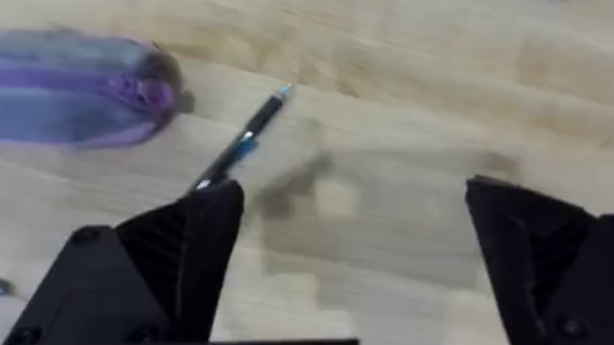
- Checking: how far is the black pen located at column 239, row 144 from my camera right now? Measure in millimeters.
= 397
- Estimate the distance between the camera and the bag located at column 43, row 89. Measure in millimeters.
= 310
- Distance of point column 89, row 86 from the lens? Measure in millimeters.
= 317
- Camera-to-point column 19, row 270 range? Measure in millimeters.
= 397
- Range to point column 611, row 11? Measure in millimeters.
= 412
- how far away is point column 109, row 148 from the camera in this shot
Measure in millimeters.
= 401
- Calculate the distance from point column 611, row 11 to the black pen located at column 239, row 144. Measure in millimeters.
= 347
